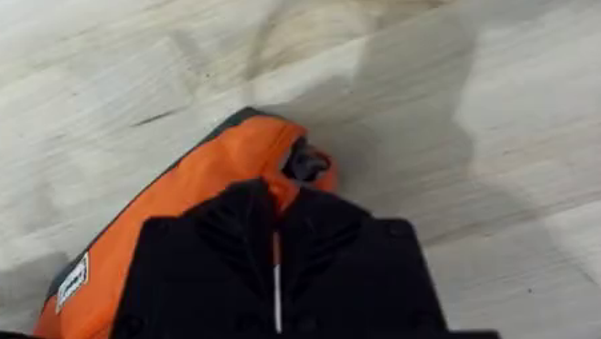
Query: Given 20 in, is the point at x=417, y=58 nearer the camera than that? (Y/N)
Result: Y
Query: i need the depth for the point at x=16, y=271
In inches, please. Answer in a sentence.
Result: The distance from the camera to the point at x=16, y=271 is 13.8 in.
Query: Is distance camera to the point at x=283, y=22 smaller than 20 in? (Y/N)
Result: Y
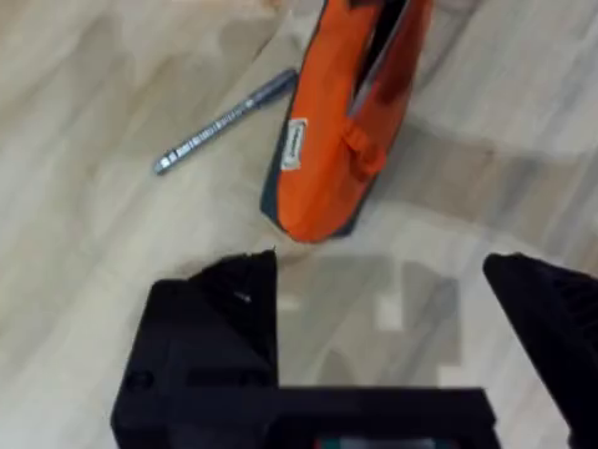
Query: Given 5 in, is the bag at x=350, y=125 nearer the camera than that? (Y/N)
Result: N
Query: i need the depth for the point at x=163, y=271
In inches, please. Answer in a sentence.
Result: The distance from the camera to the point at x=163, y=271 is 13.8 in.
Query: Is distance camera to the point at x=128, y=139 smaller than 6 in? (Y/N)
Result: N
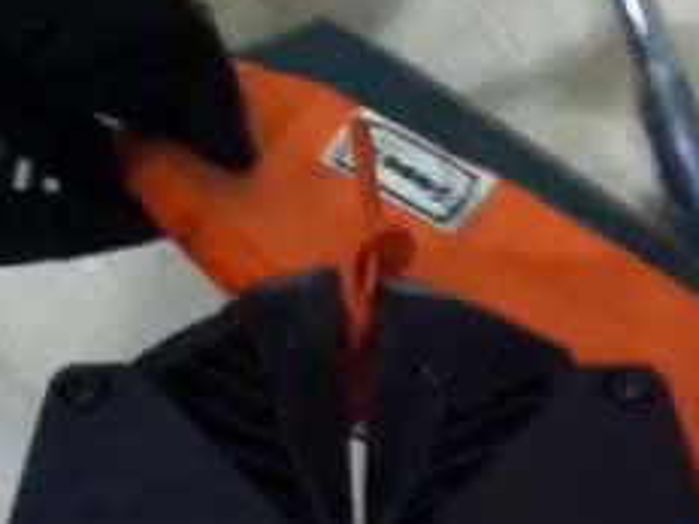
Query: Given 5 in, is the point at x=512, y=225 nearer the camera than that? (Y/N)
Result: N
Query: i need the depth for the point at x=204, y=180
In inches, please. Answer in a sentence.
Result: The distance from the camera to the point at x=204, y=180 is 9.4 in.
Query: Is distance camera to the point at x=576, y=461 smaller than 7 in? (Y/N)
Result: Y
